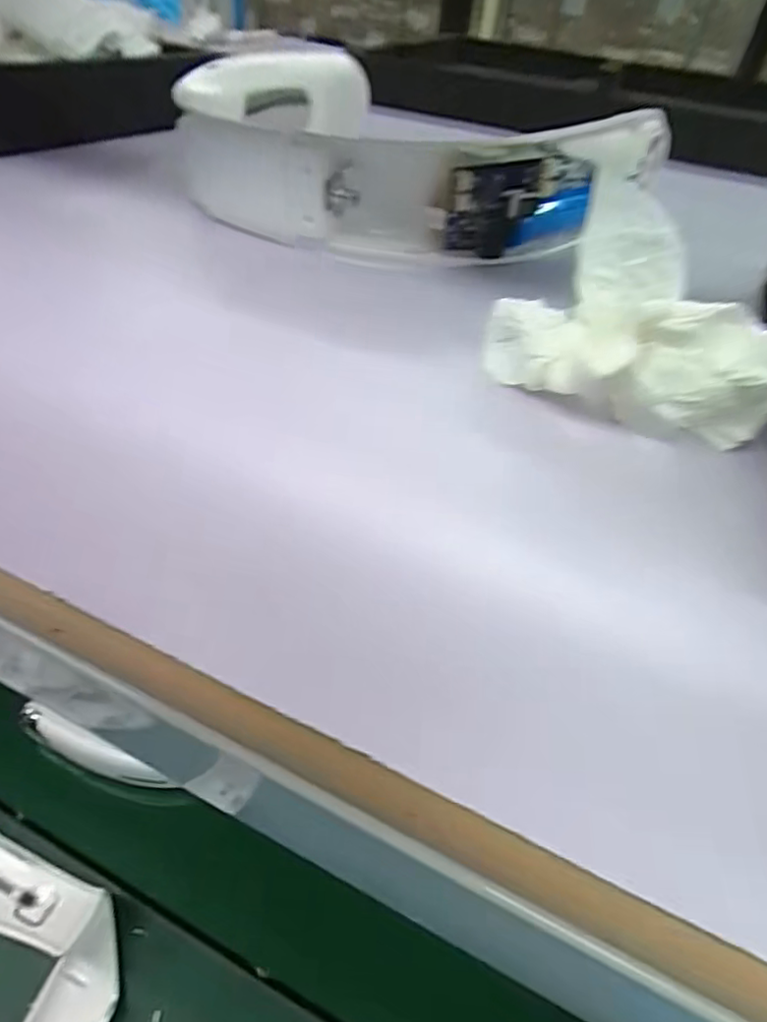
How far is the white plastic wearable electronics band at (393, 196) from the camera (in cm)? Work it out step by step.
Endpoints: (181, 159), (667, 156)
Real size ≈ 22.7 cm
Size in pixels = √((667 - 181)² + (159 - 156)²) = 486 px
Focal length ≈ 560 px
Depth = focal length × real size / size in pixels = 560 × 22.7 / 486 = 26.2 cm
